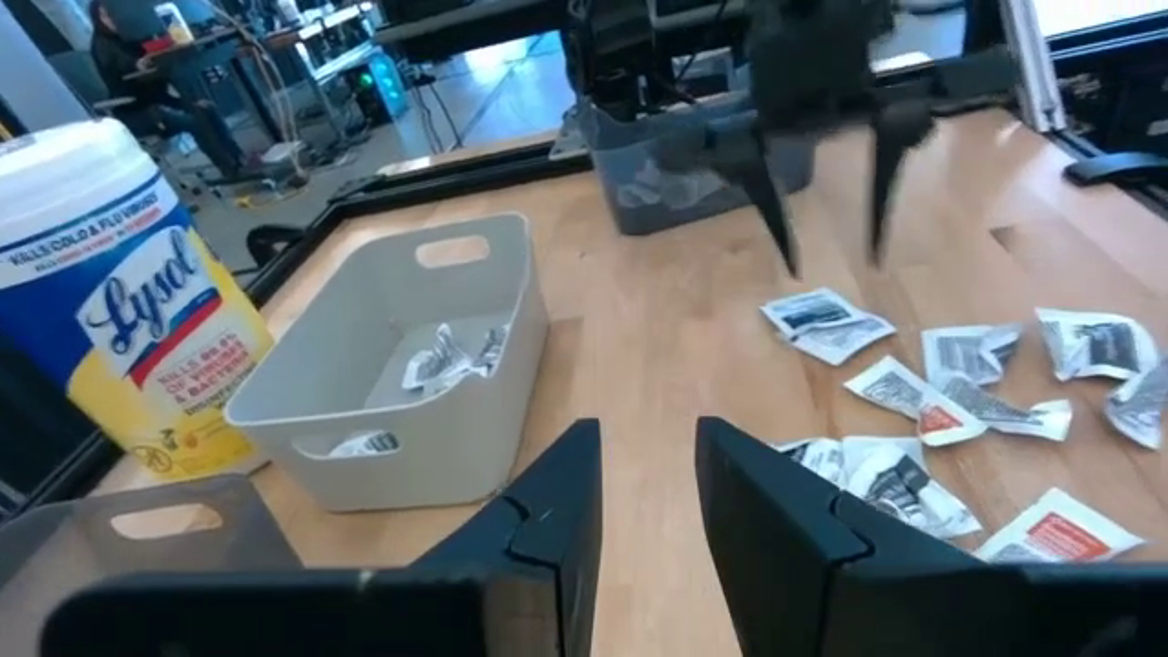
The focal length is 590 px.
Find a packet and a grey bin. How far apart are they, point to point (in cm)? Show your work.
Packet: pixel (829, 329), depth ≈ 35.8 cm
Grey bin: pixel (322, 395), depth ≈ 37.0 cm
Offset across the image ≈ 31.6 cm
Depth offset = 37.0 − 35.8 = 1.2 cm
Straight-line distance = √(offset across the image² + depth offset²) = √(31.6² + 1.2²) = 31.6 cm
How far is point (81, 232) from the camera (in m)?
0.289
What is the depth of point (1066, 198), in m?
0.406
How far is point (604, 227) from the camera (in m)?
0.546
